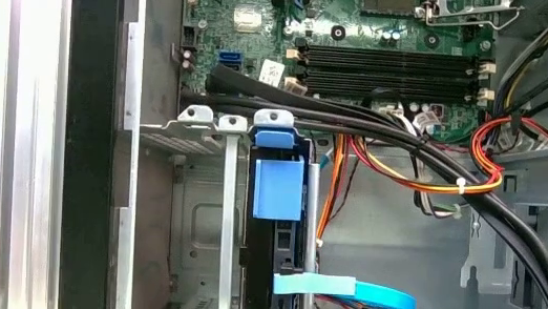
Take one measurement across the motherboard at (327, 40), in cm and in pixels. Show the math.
Real span ≈ 24.4 cm
Edge pixels: (183, 39), (494, 42)
Apparent span = √((494 − 183)² + (42 − 39)²) = 311 px
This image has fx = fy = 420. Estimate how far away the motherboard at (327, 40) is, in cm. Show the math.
Distance from the camera = focal length × real span ÷ apparent span = 420 × 24.4 ÷ 311 = 33.0 cm
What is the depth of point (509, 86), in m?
0.320
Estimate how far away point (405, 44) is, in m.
0.327
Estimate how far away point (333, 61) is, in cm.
31.8
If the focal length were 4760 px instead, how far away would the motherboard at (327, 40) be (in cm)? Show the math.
Distance from the camera = focal length × real span ÷ apparent span = 4760 × 24.4 ÷ 311 = 373.5 cm
